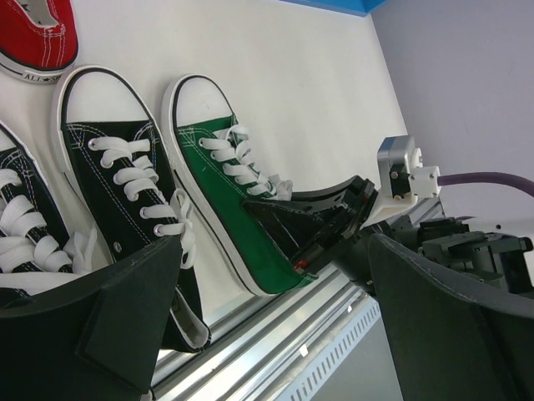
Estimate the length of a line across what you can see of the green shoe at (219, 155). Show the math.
Actual span ~ 25.3 cm
Opposite edges: (175, 82), (297, 287)
Apparent span = sqrt((297 - 175)**2 + (287 - 82)**2) = 239 px
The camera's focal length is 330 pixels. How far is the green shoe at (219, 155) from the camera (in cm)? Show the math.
Distance from the camera = focal length * actual span / apparent span = 330 * 25.3 / 239 = 34.9 cm
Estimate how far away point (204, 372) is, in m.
0.326
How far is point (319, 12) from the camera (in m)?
0.596
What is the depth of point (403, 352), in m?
0.109
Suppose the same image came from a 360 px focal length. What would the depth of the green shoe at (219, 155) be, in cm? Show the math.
Distance from the camera = focal length * actual span / apparent span = 360 * 25.3 / 239 = 38.1 cm
